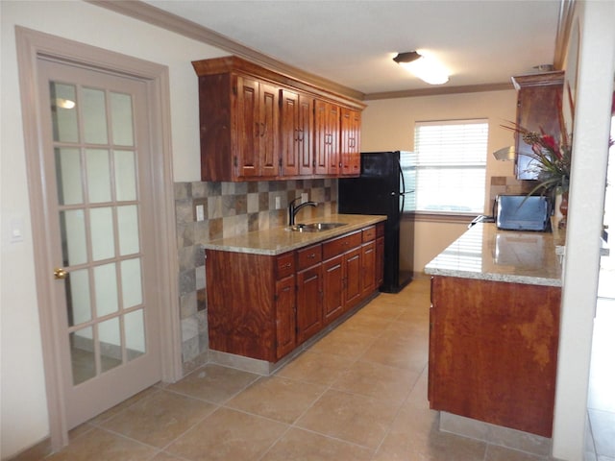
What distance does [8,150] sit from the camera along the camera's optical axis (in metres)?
2.05

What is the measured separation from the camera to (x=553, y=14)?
288 cm

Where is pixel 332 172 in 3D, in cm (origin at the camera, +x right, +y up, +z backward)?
(25, 59, -451)

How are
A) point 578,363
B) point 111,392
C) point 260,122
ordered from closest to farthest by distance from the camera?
point 578,363 → point 111,392 → point 260,122

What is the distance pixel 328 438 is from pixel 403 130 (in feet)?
13.9

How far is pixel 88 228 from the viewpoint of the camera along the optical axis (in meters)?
2.58

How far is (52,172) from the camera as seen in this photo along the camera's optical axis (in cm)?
233

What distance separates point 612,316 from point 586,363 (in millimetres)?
2655

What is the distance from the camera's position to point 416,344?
3748 mm

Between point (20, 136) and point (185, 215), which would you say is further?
point (185, 215)

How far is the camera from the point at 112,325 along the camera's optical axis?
278 centimetres

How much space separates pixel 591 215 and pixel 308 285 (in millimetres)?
2085

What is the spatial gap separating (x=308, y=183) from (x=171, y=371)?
2.44 m

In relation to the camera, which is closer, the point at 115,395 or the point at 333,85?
the point at 115,395

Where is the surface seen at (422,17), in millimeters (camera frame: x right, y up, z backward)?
(754, 1397, -2906)

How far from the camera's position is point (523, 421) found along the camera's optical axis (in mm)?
2303

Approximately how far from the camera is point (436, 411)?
106 inches

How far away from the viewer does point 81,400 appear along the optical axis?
8.46 feet

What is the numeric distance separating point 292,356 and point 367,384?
68 cm

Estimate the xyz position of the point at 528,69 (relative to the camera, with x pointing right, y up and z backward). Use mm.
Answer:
(2206, 1603, -4410)

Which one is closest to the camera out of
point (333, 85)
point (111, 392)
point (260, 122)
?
point (111, 392)

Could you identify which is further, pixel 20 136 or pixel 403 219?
pixel 403 219

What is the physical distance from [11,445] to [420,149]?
16.6 feet
